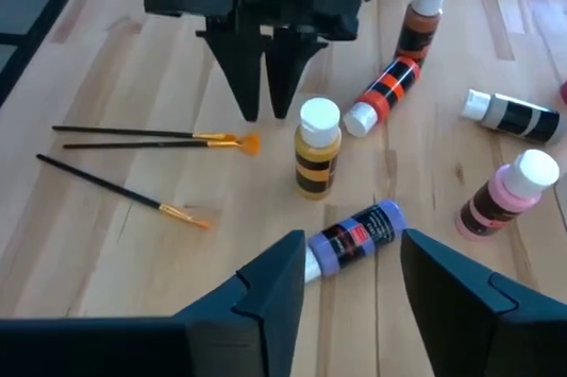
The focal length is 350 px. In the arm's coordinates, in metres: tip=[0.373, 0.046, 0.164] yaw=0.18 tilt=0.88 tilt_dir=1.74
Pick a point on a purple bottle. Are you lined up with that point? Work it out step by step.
Purple bottle: pixel (347, 242)
Going straight down, the gripper lands at: (337, 327)
Gap right in the image ≈ 0.006 m
Gap up in the image ≈ 0.055 m
Image right, in the arm's axes = (cos(yaw), sin(yaw)) = (cos(0.18), sin(0.18)) = (0.984, 0.179)
Image up, in the arm's axes = (-sin(yaw), cos(yaw)) = (-0.179, 0.984)
Move = gap right × image right + gap up × image up = 0.006 × (0.984, 0.179) + 0.055 × (-0.179, 0.984) = (-0.004, 0.055) m
Goal = tip + move = (0.373, 0.046) + (-0.004, 0.055) = (0.369, 0.101) m
Length of the move = √((-0.004)² + 0.055²) = 0.055 m
Lined up (within 0.02 m)? 0.055 ≥ 0.02, so no
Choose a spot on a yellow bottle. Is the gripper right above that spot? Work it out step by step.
Yellow bottle: pixel (319, 133)
Going straight down, the gripper lands at: (337, 327)
Gap right in the image ≈ -0.015 m
Gap up in the image ≈ 0.106 m
Image right, in the arm's axes = (cos(yaw), sin(yaw)) = (cos(0.18), sin(0.18)) = (0.984, 0.179)
Image up, in the arm's axes = (-sin(yaw), cos(yaw)) = (-0.179, 0.984)
Move = gap right × image right + gap up × image up = -0.015 × (0.984, 0.179) + 0.106 × (-0.179, 0.984) = (-0.034, 0.102) m
Goal = tip + move = (0.373, 0.046) + (-0.034, 0.102) = (0.339, 0.148) m
Length of the move = √((-0.034)² + 0.102²) = 0.108 m
Lined up (within 0.02 m)? 0.108 ≥ 0.02, so no
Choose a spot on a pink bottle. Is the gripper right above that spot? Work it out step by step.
Pink bottle: pixel (507, 195)
Going straight down, the gripper lands at: (337, 327)
Gap right in the image ≈ 0.115 m
Gap up in the image ≈ 0.075 m
Image right, in the arm's axes = (cos(yaw), sin(yaw)) = (cos(0.18), sin(0.18)) = (0.984, 0.179)
Image up, in the arm's axes = (-sin(yaw), cos(yaw)) = (-0.179, 0.984)
Move = gap right × image right + gap up × image up = 0.115 × (0.984, 0.179) + 0.075 × (-0.179, 0.984) = (0.100, 0.094) m
Goal = tip + move = (0.373, 0.046) + (0.100, 0.094) = (0.473, 0.140) m
Length of the move = √(0.100² + 0.094²) = 0.137 m
Lined up (within 0.02 m)? 0.137 ≥ 0.02, so no
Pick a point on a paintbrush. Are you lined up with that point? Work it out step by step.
Paintbrush: pixel (170, 210)
Going straight down, the gripper lands at: (337, 327)
Gap right in the image ≈ -0.141 m
Gap up in the image ≈ 0.090 m
Image right, in the arm's axes = (cos(yaw), sin(yaw)) = (cos(0.18), sin(0.18)) = (0.984, 0.179)
Image up, in the arm's axes = (-sin(yaw), cos(yaw)) = (-0.179, 0.984)
Move = gap right × image right + gap up × image up = -0.141 × (0.984, 0.179) + 0.090 × (-0.179, 0.984) = (-0.155, 0.063) m
Goal = tip + move = (0.373, 0.046) + (-0.155, 0.063) = (0.218, 0.109) m
Length of the move = √((-0.155)² + 0.063²) = 0.167 m
Lined up (within 0.02 m)? 0.167 ≥ 0.02, so no
